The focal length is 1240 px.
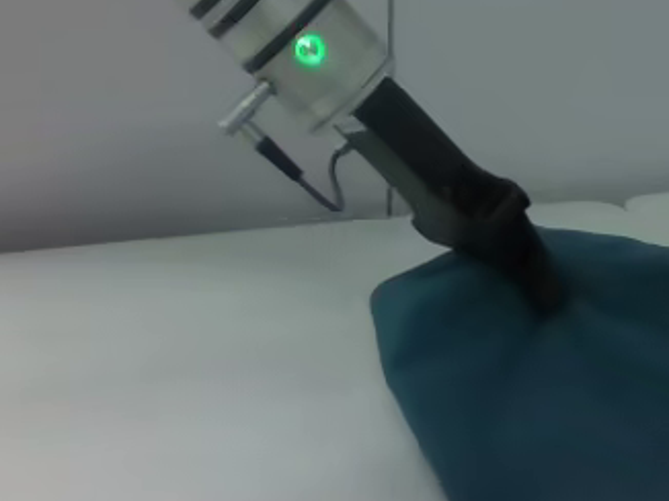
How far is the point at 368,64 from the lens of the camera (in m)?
0.615

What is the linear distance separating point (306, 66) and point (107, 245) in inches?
12.91

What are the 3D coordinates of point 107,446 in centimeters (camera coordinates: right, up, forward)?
(-10.8, -9.3, 61.3)

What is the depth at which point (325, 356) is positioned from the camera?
0.706 meters

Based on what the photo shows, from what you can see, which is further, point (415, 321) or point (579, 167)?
point (579, 167)

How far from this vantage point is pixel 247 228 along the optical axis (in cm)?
93.5

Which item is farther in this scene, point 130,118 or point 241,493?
point 130,118

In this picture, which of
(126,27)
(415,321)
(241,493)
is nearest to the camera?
(241,493)

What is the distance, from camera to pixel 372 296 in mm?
743

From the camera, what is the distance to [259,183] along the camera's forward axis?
0.926 metres

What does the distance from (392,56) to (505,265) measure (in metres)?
0.277

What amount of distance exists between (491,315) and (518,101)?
12.03 inches

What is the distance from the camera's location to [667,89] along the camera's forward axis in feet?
3.226

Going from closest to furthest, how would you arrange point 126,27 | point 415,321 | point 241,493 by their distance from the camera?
point 241,493 < point 415,321 < point 126,27

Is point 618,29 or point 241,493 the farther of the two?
point 618,29

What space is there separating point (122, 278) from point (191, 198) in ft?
0.375

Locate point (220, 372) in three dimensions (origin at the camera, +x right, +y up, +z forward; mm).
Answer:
(-61, -66, 688)

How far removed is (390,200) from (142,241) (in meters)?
0.191

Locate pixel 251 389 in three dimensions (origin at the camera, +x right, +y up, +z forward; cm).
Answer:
(-4.4, -7.3, 66.8)

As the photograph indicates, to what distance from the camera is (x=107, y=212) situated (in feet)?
2.979

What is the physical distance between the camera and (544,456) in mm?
580

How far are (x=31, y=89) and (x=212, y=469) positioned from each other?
1.237ft

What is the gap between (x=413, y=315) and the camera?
2.279ft
